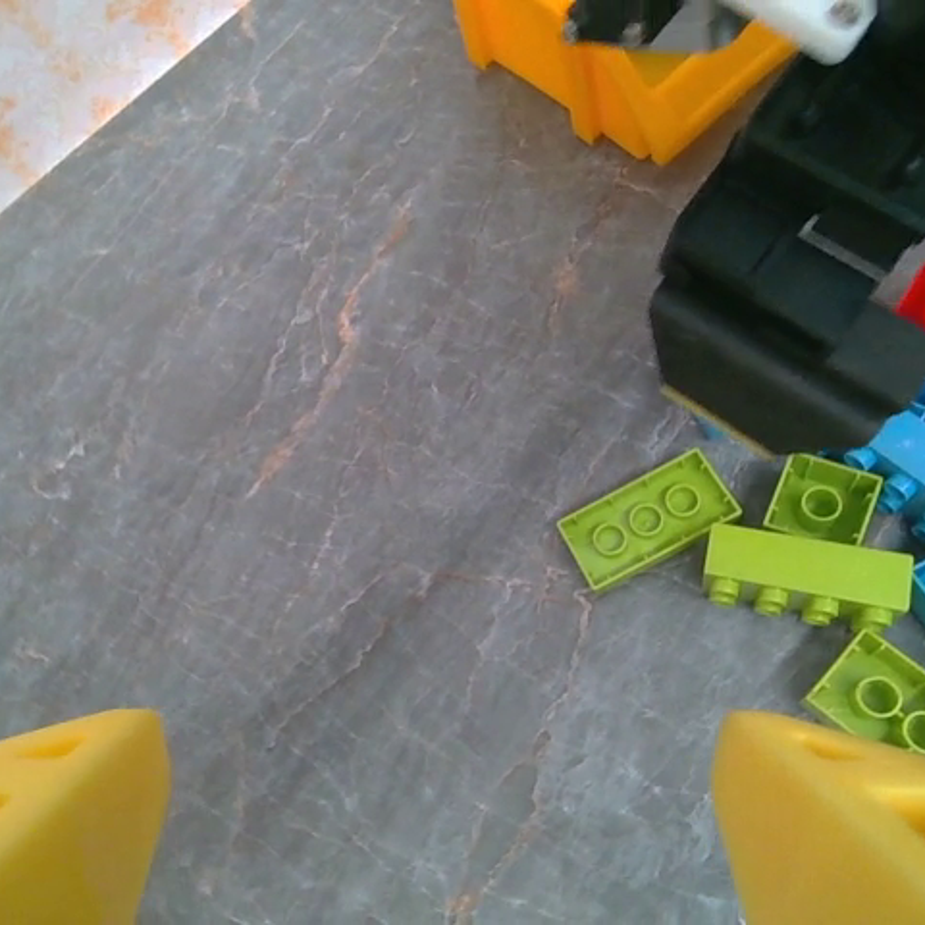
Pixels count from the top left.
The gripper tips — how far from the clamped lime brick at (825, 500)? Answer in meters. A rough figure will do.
About 0.23 m straight-line.
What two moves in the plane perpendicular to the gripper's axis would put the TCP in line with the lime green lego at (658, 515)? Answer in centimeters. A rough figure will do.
The alignment correction needed for the lime green lego at (658, 515) in the gripper's own frame is 9 cm to the right and 8 cm down.
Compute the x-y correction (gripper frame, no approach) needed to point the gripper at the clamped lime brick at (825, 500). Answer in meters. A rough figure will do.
Go 0.14 m to the right and 0.06 m down.
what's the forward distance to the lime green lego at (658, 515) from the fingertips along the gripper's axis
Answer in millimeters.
192 mm from the fingertips.
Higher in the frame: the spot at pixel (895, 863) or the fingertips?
The fingertips are higher in the frame.
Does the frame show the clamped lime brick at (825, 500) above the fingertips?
Yes.
